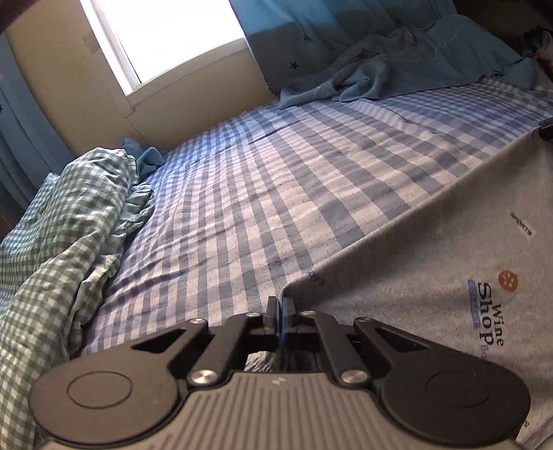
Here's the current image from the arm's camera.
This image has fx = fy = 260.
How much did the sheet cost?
Can't tell from the photo
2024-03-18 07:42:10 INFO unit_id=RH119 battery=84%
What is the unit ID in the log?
The unit ID is RH119.
Find the depth of the spot at pixel <68, 147>. Roughly is fine.
Depth: 73 cm.
The spot at pixel <179, 200> farther than the spot at pixel <85, 208> by? Roughly is fine.
Around 12 cm, I think.
How far does the spot seen at <62, 222> lie from the point of view of this shot? Roughly is fine.
Looks like 34 cm.
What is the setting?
A bed beside a window
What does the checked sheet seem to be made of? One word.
Fabric
Do you think the blue checked sheet seen at <277, 180> or the spot at pixel <264, 401> is closer to the camera?
The spot at pixel <264, 401>, it seems.
